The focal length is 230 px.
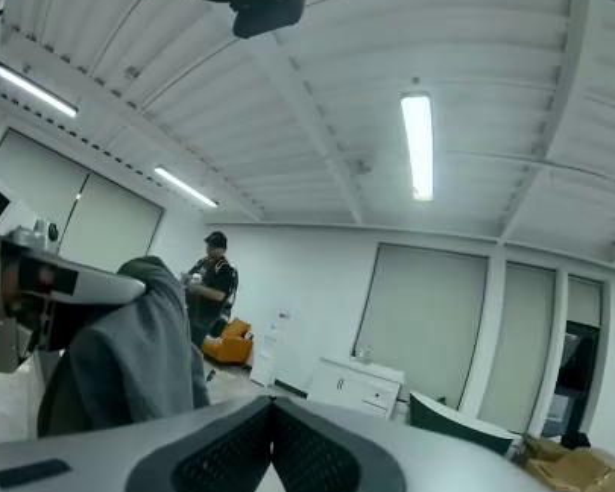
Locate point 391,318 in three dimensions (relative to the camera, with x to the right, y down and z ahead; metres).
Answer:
(1.177, 0.962, 3.022)

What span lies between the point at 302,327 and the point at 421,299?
1769mm

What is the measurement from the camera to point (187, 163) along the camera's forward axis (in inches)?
115.82

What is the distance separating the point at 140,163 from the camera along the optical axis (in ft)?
11.382

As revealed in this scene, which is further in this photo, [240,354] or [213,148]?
[240,354]

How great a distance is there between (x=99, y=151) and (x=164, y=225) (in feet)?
6.683

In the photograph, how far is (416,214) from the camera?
3.120 m

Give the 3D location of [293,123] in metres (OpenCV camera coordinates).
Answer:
(-0.110, -1.214, 2.205)

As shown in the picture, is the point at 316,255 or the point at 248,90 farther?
the point at 316,255

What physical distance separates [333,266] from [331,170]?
160.1 centimetres

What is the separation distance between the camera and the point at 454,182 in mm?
2315

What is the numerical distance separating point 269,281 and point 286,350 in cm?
124.6

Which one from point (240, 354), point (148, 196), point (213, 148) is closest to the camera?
point (213, 148)

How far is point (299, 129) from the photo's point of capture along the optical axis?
2.271 metres

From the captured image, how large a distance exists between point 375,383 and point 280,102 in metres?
2.983

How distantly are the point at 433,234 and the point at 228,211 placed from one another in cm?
393.5

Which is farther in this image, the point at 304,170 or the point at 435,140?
the point at 304,170

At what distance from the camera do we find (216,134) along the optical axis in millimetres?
2523

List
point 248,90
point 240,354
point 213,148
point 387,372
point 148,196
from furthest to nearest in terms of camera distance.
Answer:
point 148,196 > point 240,354 > point 213,148 > point 387,372 > point 248,90

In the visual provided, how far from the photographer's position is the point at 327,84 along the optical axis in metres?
1.706

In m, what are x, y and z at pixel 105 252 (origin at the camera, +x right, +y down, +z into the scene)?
(-3.976, -0.021, 3.551)

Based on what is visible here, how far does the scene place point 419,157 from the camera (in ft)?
5.690

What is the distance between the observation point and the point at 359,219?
3.296 m
